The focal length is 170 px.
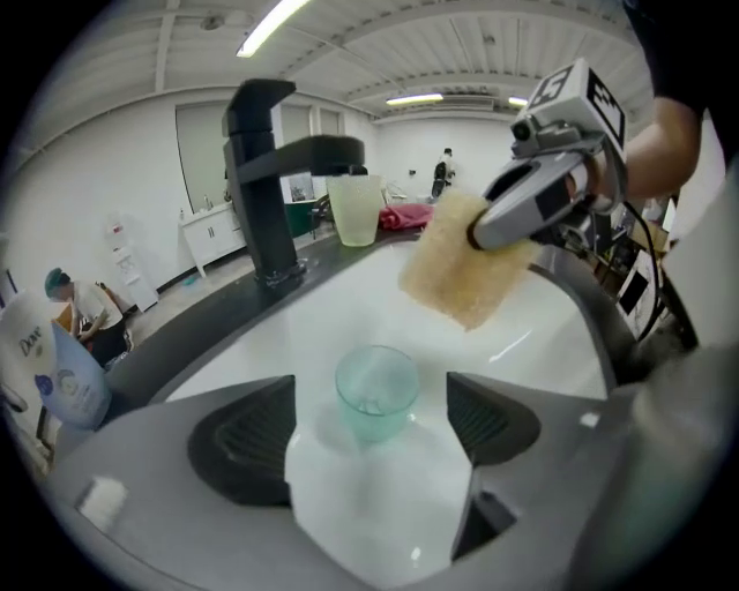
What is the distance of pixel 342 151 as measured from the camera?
71 mm

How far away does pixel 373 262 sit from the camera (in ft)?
0.809

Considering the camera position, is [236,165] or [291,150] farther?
[236,165]

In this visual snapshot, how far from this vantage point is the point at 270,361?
12.5 cm

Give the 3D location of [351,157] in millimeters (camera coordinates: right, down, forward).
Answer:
(-11, -71, 76)

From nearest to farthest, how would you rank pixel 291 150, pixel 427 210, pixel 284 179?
pixel 291 150 < pixel 427 210 < pixel 284 179

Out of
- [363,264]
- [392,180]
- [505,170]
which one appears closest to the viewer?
[505,170]

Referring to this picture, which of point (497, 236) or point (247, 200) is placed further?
point (247, 200)

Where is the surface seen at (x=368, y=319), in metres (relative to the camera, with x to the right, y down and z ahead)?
(-0.003, 0.024, 0.170)

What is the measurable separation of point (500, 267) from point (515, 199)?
0.047 m

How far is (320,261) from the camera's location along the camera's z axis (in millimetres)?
219

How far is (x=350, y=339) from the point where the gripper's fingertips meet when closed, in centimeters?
5.1

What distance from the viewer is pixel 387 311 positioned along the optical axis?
17.8 cm

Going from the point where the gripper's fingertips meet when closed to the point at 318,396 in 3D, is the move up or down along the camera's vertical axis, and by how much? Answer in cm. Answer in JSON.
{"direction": "down", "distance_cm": 2.3}

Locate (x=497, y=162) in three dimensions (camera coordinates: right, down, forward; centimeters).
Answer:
(272.6, -289.7, 275.4)

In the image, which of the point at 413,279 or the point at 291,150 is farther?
the point at 413,279

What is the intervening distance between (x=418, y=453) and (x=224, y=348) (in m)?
0.177

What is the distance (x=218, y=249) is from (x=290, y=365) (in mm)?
2862

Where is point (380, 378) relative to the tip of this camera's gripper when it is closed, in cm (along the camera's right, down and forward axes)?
(-0.1, 1.2, 1.8)

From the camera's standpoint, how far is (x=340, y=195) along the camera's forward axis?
20.5 centimetres

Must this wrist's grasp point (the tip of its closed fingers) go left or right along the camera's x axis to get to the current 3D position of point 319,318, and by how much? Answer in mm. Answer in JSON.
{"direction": "left", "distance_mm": 60}

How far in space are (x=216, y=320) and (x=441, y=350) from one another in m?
0.219

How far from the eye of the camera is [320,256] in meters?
0.229

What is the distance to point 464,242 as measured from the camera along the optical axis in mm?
109

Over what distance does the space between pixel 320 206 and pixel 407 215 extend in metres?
2.672

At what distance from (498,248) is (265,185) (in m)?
0.197

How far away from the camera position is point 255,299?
160 mm
